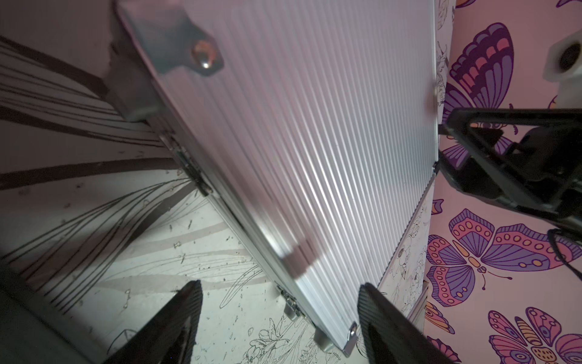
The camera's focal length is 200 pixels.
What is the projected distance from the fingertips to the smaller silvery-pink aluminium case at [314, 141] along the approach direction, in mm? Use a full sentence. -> The approach depth from the fingertips to the smaller silvery-pink aluminium case at [314, 141] is about 28 mm.
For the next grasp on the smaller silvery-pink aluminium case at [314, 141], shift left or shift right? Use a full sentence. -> To bring the tool in line with the smaller silvery-pink aluminium case at [314, 141], nudge it right.
